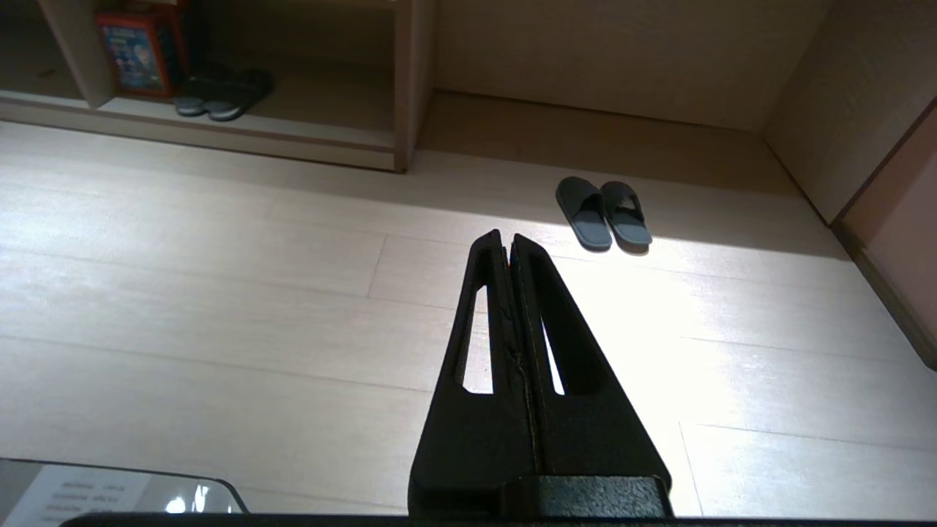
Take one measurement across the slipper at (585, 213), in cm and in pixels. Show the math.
Real size ~ 10.0 cm
Edge pixels: (569, 223), (602, 205)
Apparent size = sqrt((602 - 569)**2 + (223 - 205)**2) = 38 px
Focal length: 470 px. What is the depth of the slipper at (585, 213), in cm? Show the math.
Distance = focal length * real size / apparent size = 470 * 10.0 / 38 = 123.7 cm
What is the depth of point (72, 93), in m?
1.250
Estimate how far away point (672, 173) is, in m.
1.405
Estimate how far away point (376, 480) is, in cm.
70.1
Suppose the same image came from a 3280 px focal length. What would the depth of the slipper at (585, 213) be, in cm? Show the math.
Distance = focal length * real size / apparent size = 3280 * 10.0 / 38 = 863.2 cm
